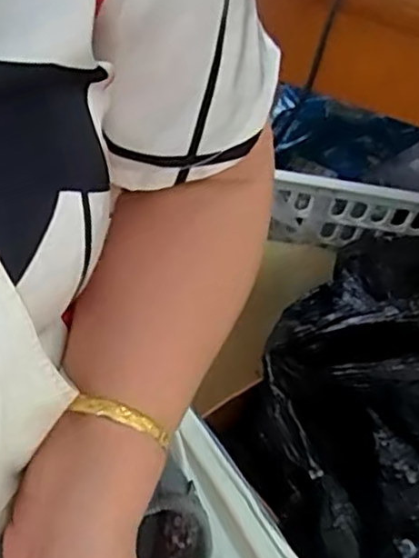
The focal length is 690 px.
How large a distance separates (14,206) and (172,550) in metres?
0.224

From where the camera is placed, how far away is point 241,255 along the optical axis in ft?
1.142

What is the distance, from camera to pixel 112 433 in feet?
0.998

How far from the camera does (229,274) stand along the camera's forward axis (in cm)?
34.6

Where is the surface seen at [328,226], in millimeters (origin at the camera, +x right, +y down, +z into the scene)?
(152, -67, 910)

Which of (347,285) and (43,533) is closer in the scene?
(43,533)

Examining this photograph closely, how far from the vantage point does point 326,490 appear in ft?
2.092

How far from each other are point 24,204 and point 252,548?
0.860 ft

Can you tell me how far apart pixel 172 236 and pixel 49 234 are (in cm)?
11.7

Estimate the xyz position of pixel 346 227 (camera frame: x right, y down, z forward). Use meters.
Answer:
(0.175, -0.065, 0.912)

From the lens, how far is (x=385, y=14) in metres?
0.532

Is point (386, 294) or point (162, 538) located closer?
point (162, 538)

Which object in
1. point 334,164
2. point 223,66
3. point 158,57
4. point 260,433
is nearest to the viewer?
point 158,57

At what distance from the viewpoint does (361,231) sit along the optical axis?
0.909 meters

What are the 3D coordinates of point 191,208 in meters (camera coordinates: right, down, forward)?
(-0.009, -0.035, 0.341)

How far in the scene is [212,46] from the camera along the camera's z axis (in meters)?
0.288

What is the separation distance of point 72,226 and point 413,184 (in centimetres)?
74.1

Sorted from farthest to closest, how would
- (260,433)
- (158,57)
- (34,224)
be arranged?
(260,433)
(158,57)
(34,224)

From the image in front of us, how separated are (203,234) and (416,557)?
0.437 metres

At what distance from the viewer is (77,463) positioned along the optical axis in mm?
296

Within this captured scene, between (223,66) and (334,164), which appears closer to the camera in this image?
(223,66)

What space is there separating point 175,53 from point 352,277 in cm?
53.3

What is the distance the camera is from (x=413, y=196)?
0.861m
